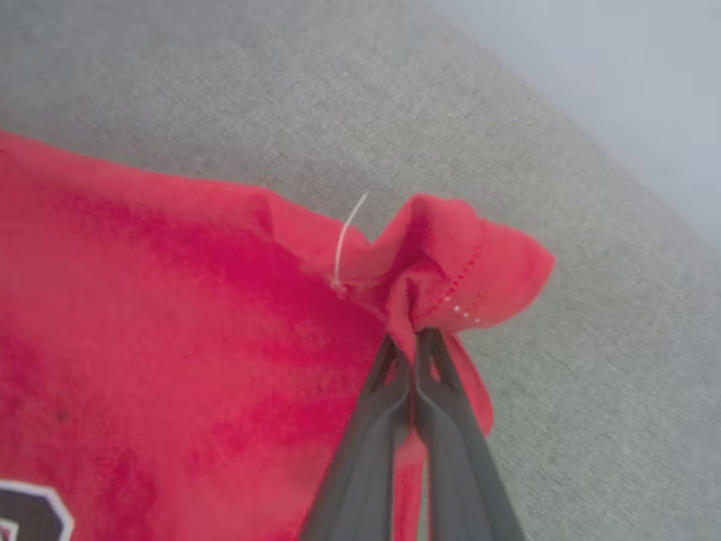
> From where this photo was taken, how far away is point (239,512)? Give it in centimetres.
15.8 cm
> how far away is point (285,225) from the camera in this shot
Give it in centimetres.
17.3 cm
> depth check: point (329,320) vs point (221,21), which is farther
point (221,21)
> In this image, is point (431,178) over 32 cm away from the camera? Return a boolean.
false
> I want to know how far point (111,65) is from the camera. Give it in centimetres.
20.9 cm
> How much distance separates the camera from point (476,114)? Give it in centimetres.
21.0 cm
